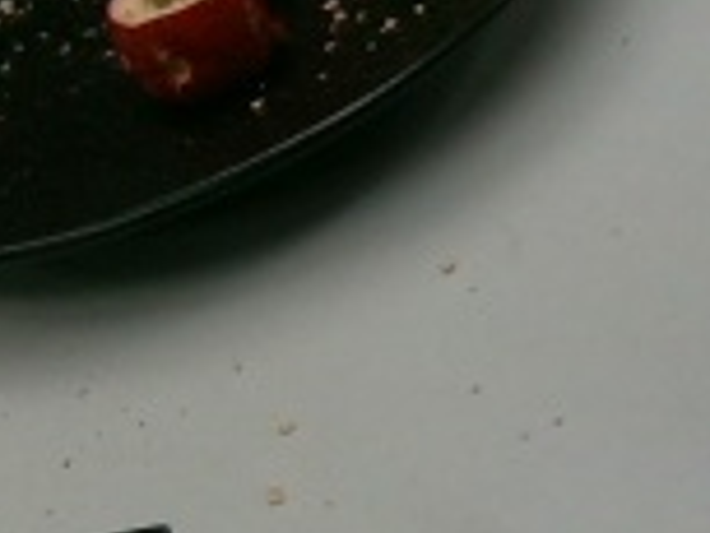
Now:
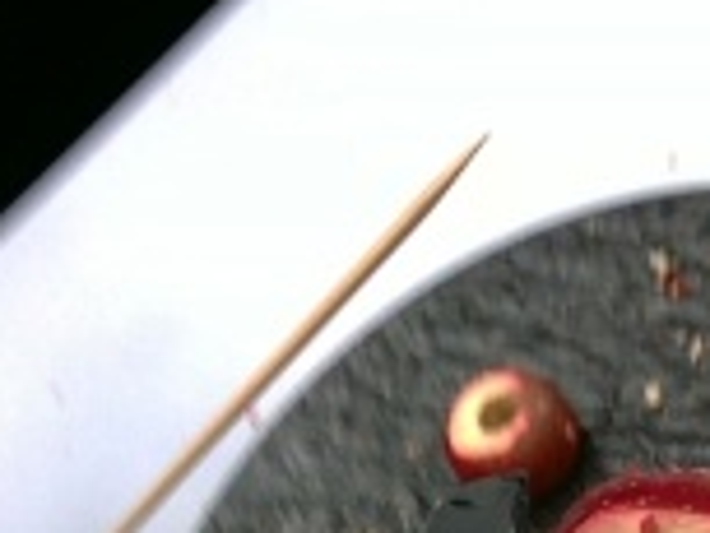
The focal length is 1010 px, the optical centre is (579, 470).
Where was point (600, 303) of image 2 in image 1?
out of view
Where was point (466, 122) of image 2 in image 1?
out of view
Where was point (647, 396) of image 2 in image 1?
out of view
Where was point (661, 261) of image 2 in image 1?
out of view
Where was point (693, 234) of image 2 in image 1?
out of view
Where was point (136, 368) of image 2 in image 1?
out of view
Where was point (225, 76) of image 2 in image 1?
out of view
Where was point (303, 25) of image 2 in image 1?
out of view
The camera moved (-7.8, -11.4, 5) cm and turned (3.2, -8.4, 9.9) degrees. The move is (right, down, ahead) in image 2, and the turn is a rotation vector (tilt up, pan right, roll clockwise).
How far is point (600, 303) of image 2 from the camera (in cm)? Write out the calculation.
In image 1: out of view, so can't triangulate
Depth ≈ 24.3 cm
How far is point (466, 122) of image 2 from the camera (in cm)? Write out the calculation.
In image 1: out of view, so can't triangulate
Depth ≈ 35.0 cm
